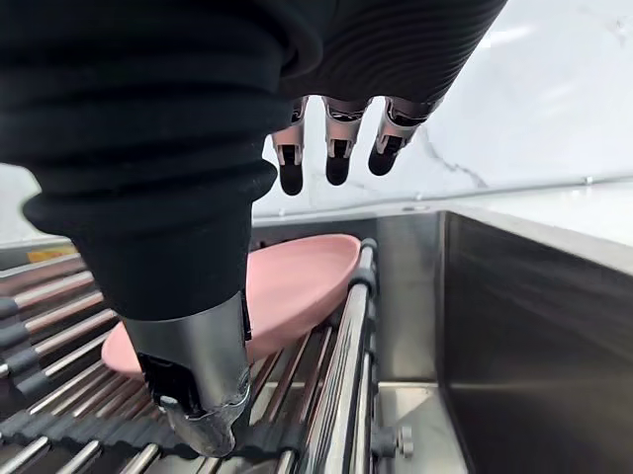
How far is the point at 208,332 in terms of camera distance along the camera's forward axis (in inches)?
2.59

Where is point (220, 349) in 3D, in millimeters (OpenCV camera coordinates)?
(-20, 23, 70)

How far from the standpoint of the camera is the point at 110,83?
0.131 ft

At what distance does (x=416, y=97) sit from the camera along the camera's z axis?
3.49 inches

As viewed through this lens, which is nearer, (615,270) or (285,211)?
(615,270)

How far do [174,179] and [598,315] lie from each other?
0.15 meters

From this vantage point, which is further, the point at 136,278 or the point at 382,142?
the point at 382,142

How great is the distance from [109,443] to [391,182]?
16.04 inches

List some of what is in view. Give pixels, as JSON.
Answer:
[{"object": "dish", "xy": [296, 287]}]

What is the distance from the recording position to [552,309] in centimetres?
14.1

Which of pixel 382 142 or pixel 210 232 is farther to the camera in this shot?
pixel 382 142

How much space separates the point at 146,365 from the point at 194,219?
0.04 meters

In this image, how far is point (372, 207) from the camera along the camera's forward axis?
17.45 inches

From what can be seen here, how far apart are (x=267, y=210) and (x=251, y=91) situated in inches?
17.02

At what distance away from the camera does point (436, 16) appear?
60mm

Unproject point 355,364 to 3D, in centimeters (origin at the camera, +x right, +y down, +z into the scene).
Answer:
(1.6, 3.9, 10.3)

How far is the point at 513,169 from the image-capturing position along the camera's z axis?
0.40 metres

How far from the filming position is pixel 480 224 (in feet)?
0.71
